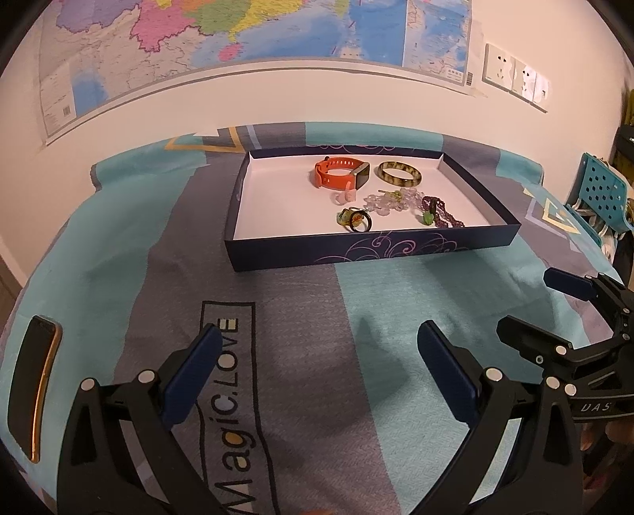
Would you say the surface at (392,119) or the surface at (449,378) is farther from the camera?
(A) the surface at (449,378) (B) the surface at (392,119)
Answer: B
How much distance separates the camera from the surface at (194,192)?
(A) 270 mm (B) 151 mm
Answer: A
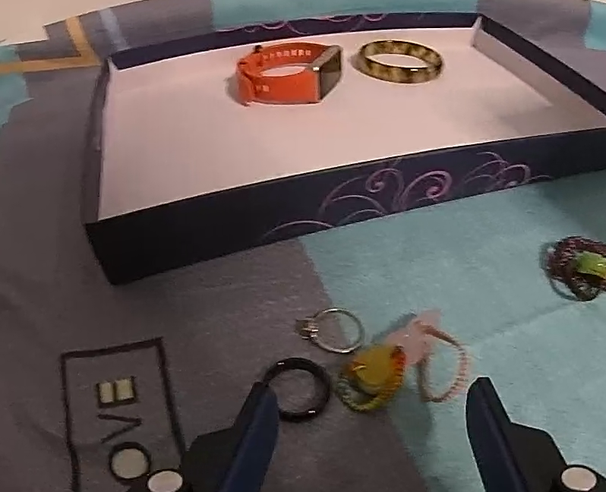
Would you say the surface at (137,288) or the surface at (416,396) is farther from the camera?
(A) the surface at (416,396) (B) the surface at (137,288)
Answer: B
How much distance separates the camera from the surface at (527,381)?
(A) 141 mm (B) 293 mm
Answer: A
